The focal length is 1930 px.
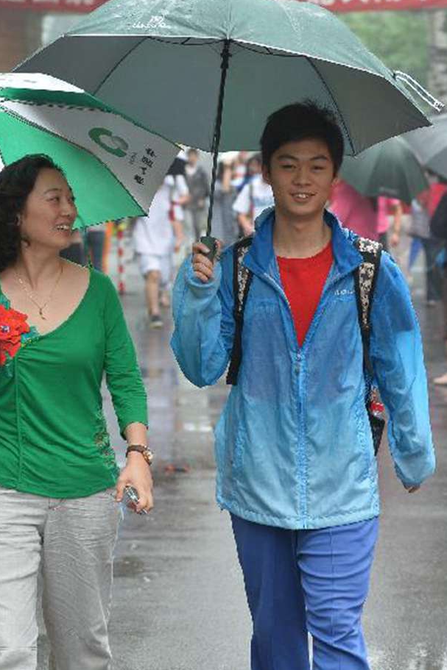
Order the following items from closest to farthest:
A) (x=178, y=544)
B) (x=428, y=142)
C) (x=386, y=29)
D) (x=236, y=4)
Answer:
(x=236, y=4) → (x=178, y=544) → (x=428, y=142) → (x=386, y=29)

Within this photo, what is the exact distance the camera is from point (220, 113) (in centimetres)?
519

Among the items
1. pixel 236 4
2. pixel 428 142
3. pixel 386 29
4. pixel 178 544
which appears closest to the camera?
pixel 236 4

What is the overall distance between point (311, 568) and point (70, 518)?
0.65 metres

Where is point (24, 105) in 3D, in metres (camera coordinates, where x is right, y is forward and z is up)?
(-0.54, 5.22, 0.62)

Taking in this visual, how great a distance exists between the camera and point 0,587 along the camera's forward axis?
4930mm

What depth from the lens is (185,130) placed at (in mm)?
5584

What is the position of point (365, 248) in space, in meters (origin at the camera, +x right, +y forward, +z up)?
(0.38, 5.17, 0.23)

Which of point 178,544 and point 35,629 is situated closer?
point 35,629

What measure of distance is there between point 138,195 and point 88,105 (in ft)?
0.93

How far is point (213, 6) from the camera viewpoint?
16.0 feet

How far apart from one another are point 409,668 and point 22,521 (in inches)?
81.2

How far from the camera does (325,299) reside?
5.10 meters

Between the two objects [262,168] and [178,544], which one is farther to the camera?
[178,544]

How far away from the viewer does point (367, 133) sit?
5.52 meters

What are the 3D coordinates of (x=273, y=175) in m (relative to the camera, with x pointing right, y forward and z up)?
(0.13, 5.17, 0.43)

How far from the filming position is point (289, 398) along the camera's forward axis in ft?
16.8

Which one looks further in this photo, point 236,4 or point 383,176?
point 383,176

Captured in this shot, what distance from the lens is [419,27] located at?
56.8m

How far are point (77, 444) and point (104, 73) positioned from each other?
1.16m

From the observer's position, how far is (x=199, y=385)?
5283 millimetres

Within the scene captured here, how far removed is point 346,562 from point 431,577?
3013 millimetres

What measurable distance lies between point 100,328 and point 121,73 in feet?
2.84
